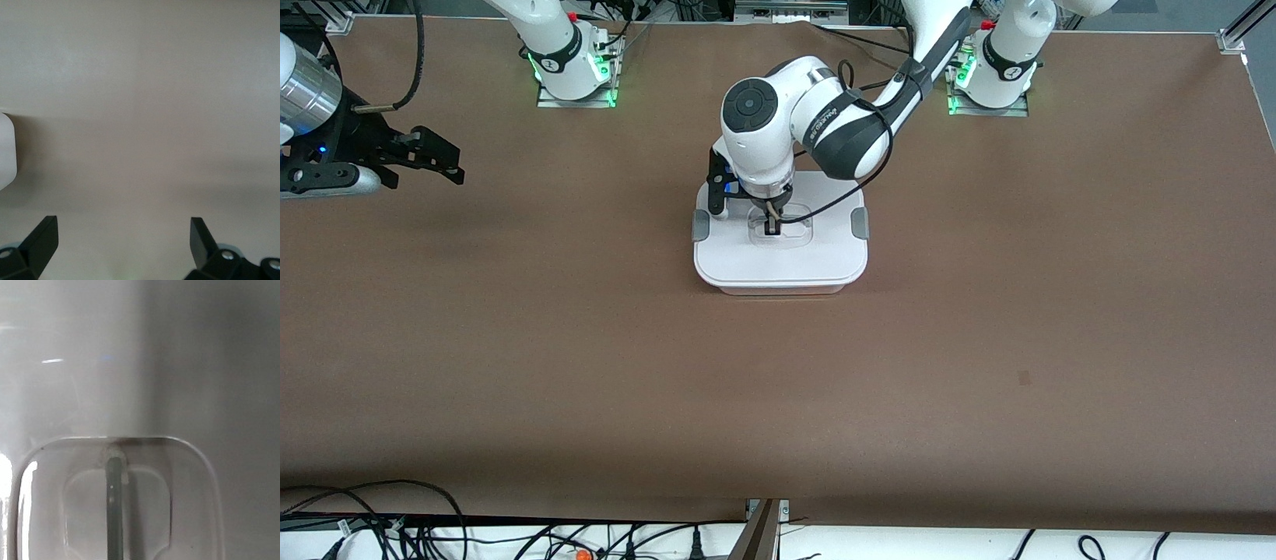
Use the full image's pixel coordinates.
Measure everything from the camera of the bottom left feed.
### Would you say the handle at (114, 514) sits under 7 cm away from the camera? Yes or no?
no

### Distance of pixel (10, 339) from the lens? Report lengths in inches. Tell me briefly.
The estimated depth of pixel (10, 339) from the camera is 7.0 in.

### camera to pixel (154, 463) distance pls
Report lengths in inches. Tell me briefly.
Looking through the camera, pixel (154, 463) is about 7.6 in away.

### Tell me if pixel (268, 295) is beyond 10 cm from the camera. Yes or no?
yes

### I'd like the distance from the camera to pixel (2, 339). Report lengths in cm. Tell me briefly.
The distance between the lens and pixel (2, 339) is 17.8 cm.

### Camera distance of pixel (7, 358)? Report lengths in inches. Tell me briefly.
Relative to the camera, pixel (7, 358) sits at a depth of 7.1 in.

